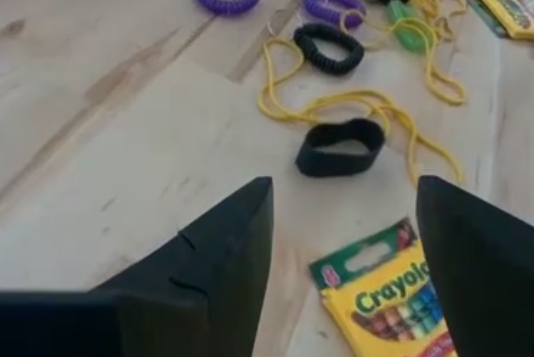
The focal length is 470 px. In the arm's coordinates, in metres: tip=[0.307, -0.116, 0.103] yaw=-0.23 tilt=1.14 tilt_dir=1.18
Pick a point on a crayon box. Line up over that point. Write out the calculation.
Crayon box: at (381, 303)
Going straight down, the gripper lands at: (236, 346)
Offset right in the image ≈ 0.062 m
Offset up in the image ≈ 0.022 m
Image right, in the arm's axes = (cos(yaw), sin(yaw)) = (cos(-0.23), sin(-0.23)) = (0.974, -0.228)
Image up, in the arm's axes = (-sin(yaw), cos(yaw)) = (0.228, 0.974)
Move = offset right * image right + offset up * image up = 0.062 * (0.974, -0.228) + 0.022 * (0.228, 0.974) = (0.065, 0.007) m
New position = tip + move = (0.307, -0.116) + (0.065, 0.007) = (0.372, -0.109) m
Length of the move = sqrt(0.065^2 + 0.007^2) = 0.065 m
Lined up to begin with (within 0.02 m)? 0.065 >= 0.02, so no
